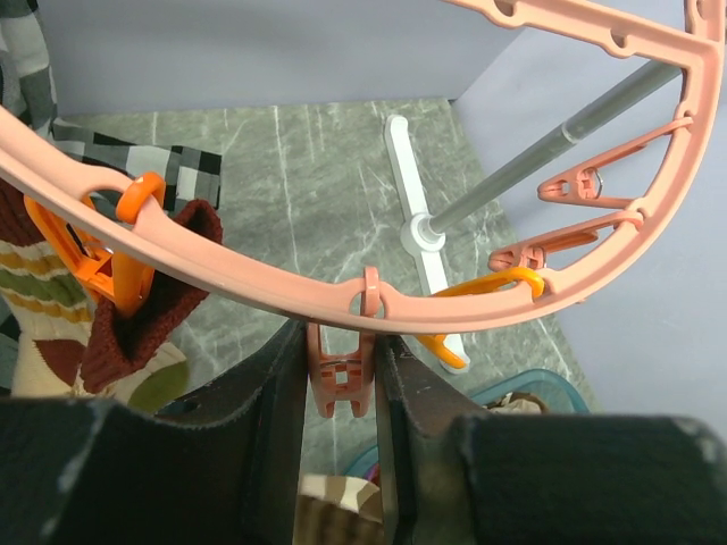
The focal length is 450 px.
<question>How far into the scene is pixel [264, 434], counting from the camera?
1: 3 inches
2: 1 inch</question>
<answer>1</answer>
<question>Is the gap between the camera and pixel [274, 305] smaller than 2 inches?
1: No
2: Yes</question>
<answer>1</answer>
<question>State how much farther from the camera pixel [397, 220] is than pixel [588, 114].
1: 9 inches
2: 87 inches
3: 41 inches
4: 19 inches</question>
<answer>1</answer>
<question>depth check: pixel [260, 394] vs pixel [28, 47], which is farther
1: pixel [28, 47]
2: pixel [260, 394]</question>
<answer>1</answer>
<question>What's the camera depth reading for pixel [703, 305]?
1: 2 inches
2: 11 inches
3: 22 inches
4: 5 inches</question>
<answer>3</answer>
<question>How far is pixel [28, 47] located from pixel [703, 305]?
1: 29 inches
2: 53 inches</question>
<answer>1</answer>
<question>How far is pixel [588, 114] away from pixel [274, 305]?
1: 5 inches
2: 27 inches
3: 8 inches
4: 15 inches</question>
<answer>4</answer>
